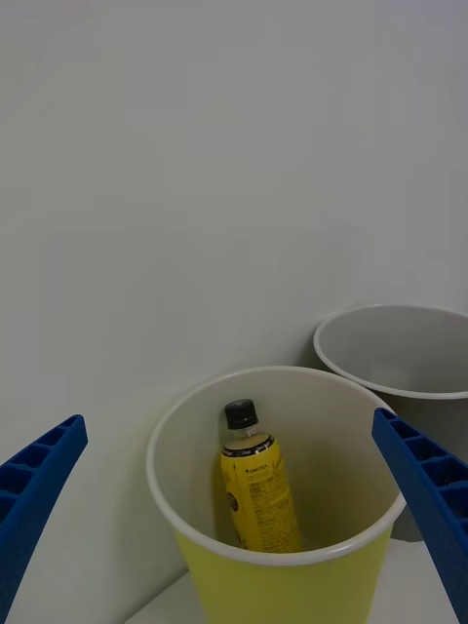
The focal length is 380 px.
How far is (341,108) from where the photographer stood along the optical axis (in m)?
0.42

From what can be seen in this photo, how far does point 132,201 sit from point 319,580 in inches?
11.51

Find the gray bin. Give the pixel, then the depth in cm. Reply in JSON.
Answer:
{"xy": [409, 352], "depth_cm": 51.4}

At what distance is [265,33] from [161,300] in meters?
0.26

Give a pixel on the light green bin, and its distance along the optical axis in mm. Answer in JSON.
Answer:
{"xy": [292, 583], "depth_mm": 233}

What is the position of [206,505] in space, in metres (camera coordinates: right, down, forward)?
(-0.027, 0.194, 0.385)

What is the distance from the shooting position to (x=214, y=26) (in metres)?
0.31

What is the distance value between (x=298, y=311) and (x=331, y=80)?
249 mm

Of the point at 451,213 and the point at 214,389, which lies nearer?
the point at 214,389

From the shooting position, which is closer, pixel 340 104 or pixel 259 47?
pixel 259 47

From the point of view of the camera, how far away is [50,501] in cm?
11.4

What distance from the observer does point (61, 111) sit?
25.7 centimetres

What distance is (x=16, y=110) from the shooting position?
9.42 inches

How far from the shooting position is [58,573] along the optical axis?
341 mm

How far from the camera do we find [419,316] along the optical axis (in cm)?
50.0

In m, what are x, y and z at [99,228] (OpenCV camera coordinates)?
(-0.100, -0.064, 0.287)

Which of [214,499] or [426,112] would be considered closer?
[214,499]

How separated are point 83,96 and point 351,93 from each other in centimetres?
29.7

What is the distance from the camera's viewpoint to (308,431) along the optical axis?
1.323ft

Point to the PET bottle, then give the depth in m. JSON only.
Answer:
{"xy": [255, 482], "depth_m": 0.356}
